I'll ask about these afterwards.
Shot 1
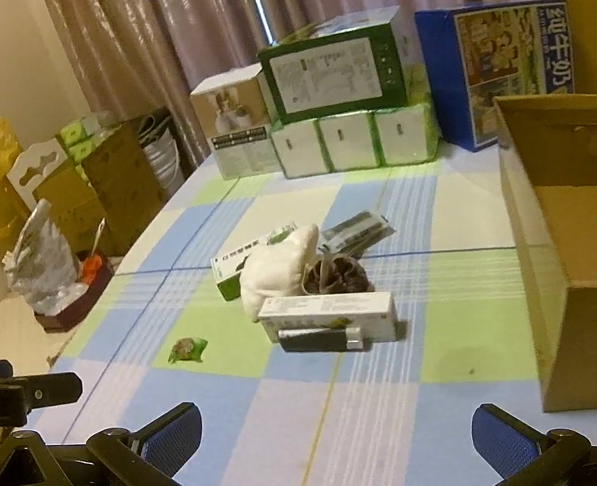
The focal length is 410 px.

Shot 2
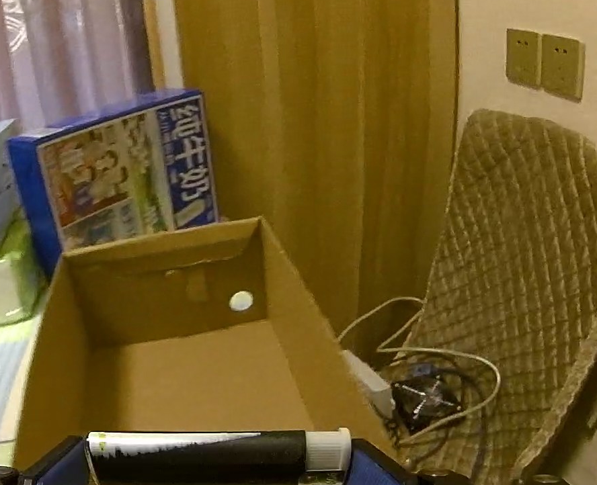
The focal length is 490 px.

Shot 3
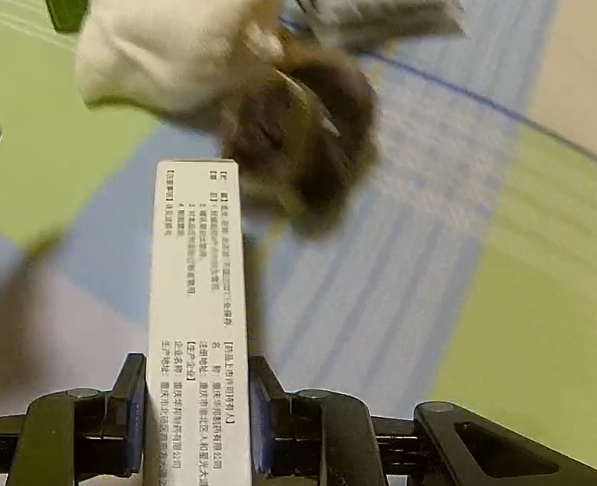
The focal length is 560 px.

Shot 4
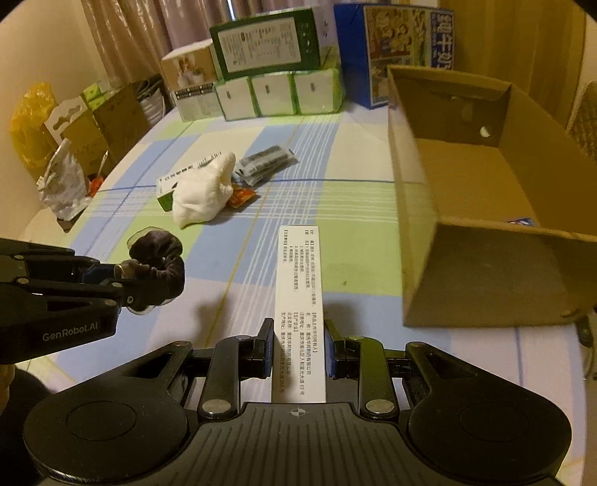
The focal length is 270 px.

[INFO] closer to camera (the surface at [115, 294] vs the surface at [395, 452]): The surface at [395, 452]
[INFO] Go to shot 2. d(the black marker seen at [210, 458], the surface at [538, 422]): 0.680 m
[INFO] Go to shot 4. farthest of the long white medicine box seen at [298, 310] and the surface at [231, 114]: The surface at [231, 114]
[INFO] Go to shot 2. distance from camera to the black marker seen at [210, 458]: 0.120 m
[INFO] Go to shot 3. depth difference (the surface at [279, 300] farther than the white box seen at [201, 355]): 0.069 m
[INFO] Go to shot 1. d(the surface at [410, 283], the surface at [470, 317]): 0.080 m
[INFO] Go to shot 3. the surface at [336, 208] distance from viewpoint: 0.220 m
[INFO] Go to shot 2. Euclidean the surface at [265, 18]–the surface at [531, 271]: 0.552 m
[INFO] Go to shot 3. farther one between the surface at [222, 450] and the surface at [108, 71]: The surface at [108, 71]
